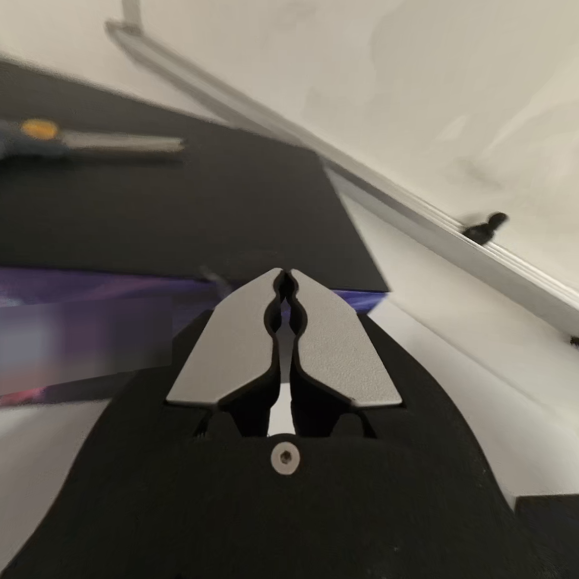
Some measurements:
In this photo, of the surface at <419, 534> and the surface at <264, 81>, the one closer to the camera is the surface at <419, 534>.
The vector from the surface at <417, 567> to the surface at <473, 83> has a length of 49 cm.
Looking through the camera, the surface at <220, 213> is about 20 cm away.
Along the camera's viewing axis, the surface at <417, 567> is 4 cm out.
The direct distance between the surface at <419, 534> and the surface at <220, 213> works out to 20 cm.
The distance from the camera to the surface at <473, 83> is 33 cm.
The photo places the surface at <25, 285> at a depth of 13 cm.
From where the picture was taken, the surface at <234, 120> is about 52 cm away.
